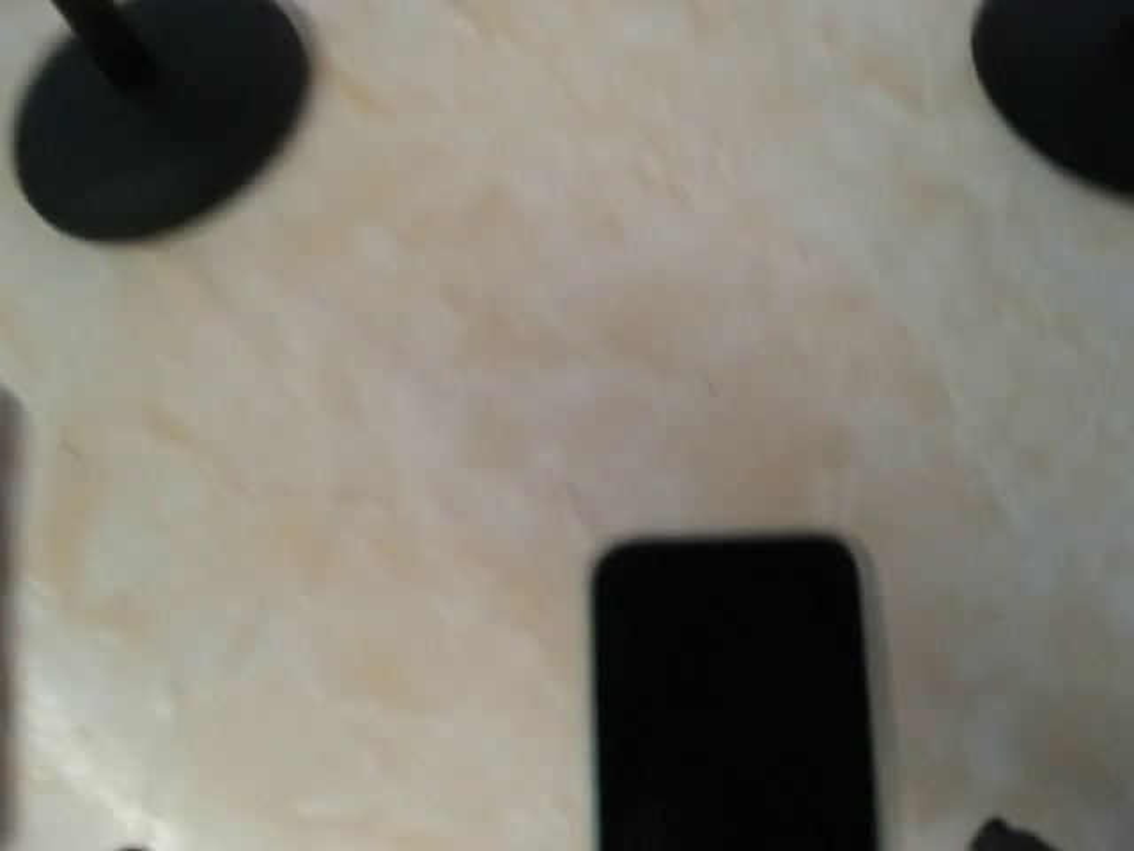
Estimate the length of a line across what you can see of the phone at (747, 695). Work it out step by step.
Actual size ~ 7.0 cm
Edge pixels: (595, 700), (870, 692)
Size in pixels = sqrt((870 - 595)**2 + (700 - 692)**2) = 275 px
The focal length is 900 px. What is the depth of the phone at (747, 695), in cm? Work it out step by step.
Depth = focal length * actual size / size in pixels = 900 * 7.0 / 275 = 22.9 cm
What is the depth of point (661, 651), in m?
0.226
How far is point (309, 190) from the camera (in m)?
0.284
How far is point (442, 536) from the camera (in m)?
0.244
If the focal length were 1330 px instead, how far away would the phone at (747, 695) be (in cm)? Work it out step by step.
Depth = focal length * actual size / size in pixels = 1330 * 7.0 / 275 = 33.9 cm
